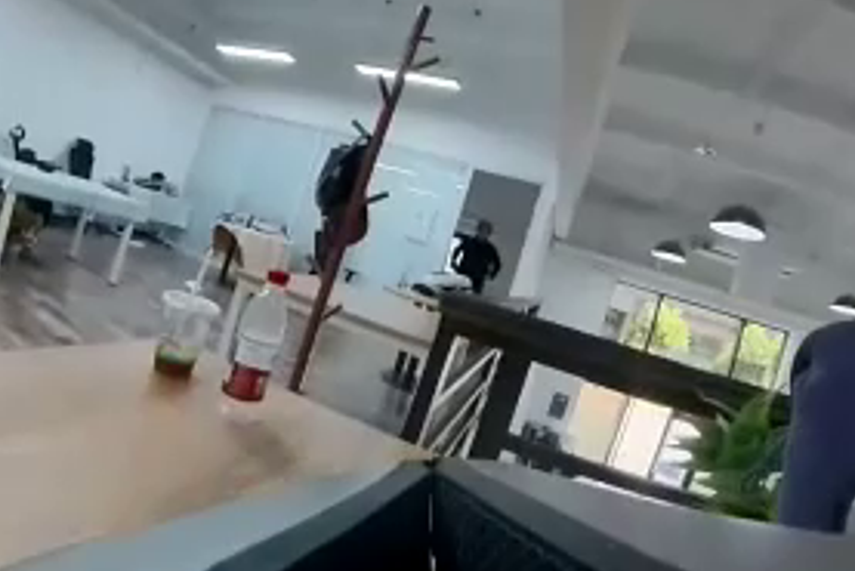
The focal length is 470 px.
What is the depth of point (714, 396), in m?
0.74
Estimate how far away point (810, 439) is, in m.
0.13
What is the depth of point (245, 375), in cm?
60.4
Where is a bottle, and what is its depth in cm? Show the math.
Pixel: (263, 325)
Edges: (238, 399), (281, 270)
Size in the image = √((281 − 238)² + (399 − 270)²) = 136 px
Physical size ≈ 19.0 cm
Depth = focal length × physical size / size in the image = 470 × 19.0 / 136 = 65.7 cm
